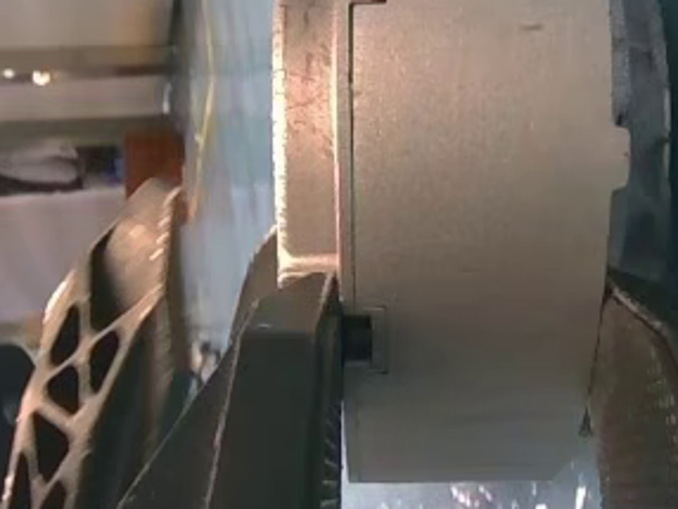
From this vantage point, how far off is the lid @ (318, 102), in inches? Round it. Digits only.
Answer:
4
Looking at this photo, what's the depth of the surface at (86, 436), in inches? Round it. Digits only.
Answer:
6
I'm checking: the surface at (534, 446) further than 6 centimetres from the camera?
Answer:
yes
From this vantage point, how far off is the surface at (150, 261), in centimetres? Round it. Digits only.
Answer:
14
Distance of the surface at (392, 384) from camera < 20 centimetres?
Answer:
yes
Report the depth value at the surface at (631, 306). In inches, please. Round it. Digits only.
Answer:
3
